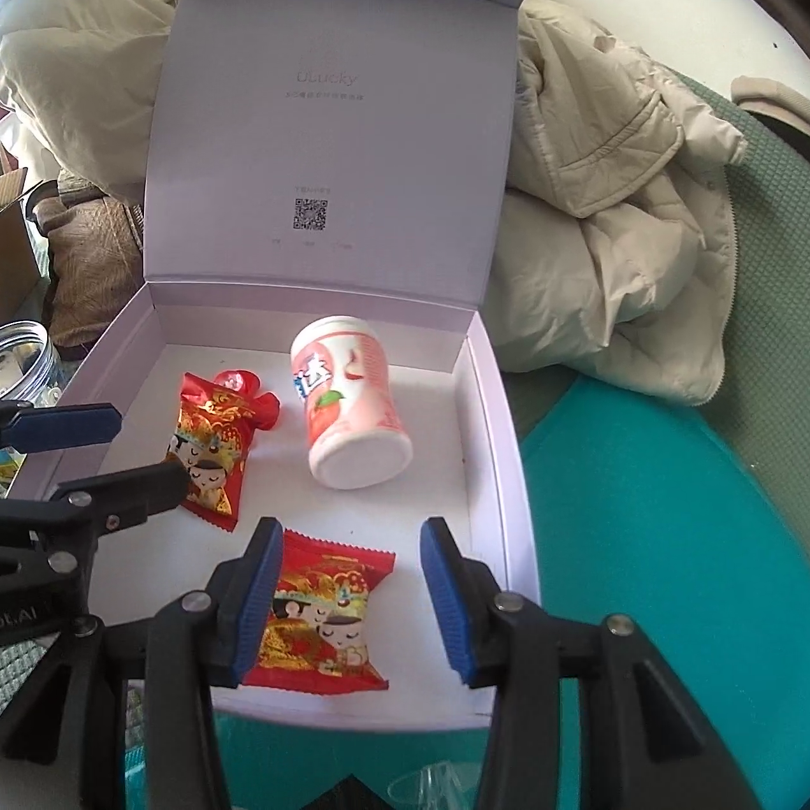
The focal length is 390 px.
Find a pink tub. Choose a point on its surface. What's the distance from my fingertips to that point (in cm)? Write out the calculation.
Where the fingertips would meet: at (354, 528), depth ~ 12.9 cm
Pink tub: at (348, 403), depth ~ 17.8 cm
Forward = object depth - fingertip depth = 17.8 - 12.9 = 4.9 cm
Right of the fingertips ~ -0.2 cm
Down from the fingertips ~ -4.5 cm
Total distance = sqrt(forward**2 + right**2 + down**2) = sqrt(4.9**2 + (-0.2)**2 + (-4.5)**2) = 6.7 cm
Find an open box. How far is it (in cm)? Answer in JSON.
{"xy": [501, 466], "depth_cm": 17.1}
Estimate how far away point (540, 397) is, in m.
0.27
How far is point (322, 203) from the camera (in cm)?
20.0
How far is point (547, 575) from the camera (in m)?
0.18
